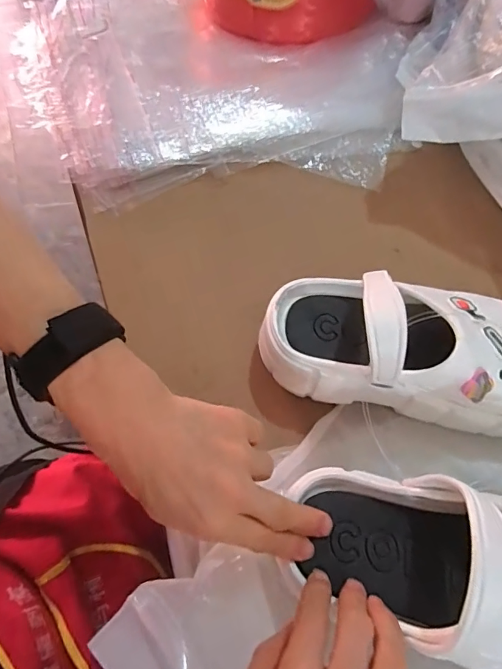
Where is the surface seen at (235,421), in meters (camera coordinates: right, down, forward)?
(-0.010, 0.051, 0.266)

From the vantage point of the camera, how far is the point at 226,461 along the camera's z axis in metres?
0.250

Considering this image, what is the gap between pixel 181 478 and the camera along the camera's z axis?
9.52 inches

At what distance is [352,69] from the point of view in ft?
1.713

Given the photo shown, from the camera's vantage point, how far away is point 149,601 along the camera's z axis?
29.1 cm

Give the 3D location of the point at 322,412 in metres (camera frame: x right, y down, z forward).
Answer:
(0.062, 0.067, 0.393)

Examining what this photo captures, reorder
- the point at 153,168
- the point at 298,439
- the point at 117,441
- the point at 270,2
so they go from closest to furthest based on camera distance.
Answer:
the point at 117,441, the point at 298,439, the point at 153,168, the point at 270,2

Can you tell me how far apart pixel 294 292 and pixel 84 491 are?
31.8cm

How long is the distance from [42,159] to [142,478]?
57.35 inches

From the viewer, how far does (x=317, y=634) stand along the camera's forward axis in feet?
0.789

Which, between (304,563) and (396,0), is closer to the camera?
(304,563)

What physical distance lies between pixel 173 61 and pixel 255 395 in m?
0.413

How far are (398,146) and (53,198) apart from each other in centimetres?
118.4

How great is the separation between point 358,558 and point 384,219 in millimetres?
345

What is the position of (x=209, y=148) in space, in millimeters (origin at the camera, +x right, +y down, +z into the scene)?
(-47, -208, 480)

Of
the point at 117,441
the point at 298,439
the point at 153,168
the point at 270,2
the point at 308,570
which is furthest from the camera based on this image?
the point at 270,2

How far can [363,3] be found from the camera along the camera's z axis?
549 millimetres

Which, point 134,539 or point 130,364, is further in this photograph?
point 134,539

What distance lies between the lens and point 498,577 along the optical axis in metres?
0.249

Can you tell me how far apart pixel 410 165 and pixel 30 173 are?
1322mm

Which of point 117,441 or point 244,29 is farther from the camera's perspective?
point 244,29

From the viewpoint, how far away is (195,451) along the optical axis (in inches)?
9.73

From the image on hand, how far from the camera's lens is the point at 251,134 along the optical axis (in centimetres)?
48.5
